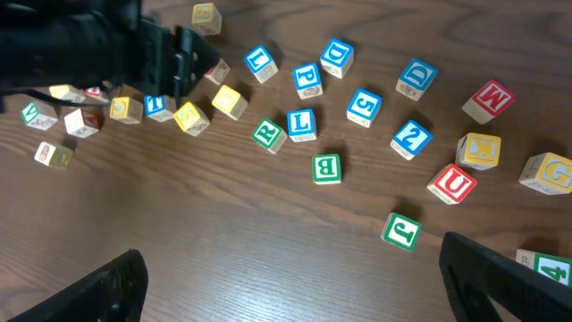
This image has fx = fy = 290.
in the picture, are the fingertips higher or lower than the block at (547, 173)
Lower
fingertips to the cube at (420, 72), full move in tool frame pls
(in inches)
6 in right, 1 in up, 10 in forward
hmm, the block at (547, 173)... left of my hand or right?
Right
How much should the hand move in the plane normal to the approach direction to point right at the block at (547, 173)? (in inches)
10 in right, 2 in down
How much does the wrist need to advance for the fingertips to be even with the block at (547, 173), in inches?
7 in
